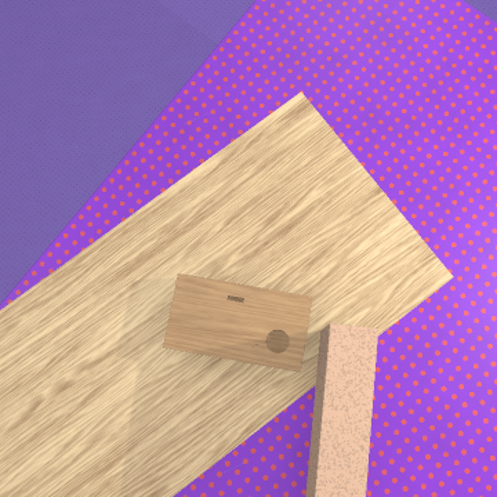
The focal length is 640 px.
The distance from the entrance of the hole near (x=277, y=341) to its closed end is 1.6 cm.
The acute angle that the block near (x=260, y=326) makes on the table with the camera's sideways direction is 10 degrees.
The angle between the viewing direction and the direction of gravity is 10 degrees.
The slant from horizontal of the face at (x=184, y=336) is 0 degrees.
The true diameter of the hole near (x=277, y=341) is 3.0 cm.
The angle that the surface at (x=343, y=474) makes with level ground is 0 degrees.
